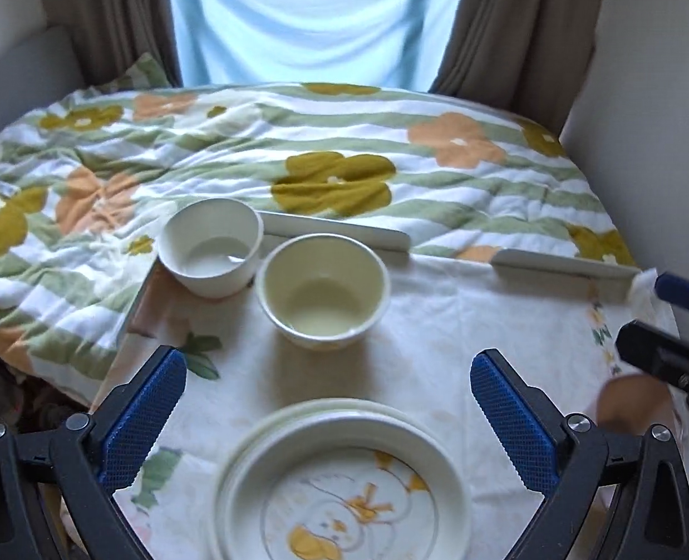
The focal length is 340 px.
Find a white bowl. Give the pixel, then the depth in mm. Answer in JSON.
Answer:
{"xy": [211, 249], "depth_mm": 373}

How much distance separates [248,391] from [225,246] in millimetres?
172

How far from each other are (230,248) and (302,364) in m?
0.161

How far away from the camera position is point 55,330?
0.455 metres

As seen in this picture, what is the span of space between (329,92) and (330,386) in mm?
972

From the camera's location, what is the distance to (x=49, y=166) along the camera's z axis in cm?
60.9

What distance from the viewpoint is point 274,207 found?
68.3 centimetres

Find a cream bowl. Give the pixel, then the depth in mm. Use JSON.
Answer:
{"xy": [324, 291], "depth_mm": 339}

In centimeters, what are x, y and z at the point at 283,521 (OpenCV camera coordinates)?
(-4.3, 18.2, 20.6)

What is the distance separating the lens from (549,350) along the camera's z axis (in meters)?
0.332

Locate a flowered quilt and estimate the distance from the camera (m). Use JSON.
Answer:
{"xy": [274, 152], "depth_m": 0.793}

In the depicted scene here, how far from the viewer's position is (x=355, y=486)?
8.98 inches

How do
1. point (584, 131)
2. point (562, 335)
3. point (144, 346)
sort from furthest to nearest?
point (584, 131), point (562, 335), point (144, 346)

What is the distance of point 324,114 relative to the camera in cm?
91.3

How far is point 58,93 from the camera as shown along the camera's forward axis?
0.808m

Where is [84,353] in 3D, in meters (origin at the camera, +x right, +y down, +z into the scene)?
(-0.455, 0.140, 0.465)

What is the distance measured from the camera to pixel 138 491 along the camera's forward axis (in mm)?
211

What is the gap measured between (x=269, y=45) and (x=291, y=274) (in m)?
1.256

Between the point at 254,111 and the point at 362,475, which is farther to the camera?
the point at 254,111

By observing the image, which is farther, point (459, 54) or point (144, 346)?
point (459, 54)
